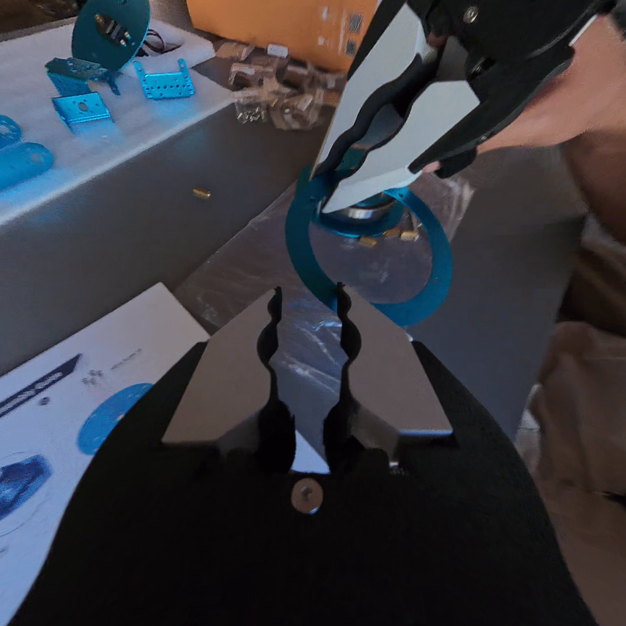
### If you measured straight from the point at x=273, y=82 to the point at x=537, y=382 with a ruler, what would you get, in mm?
501mm

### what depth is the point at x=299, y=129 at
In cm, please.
32.8cm

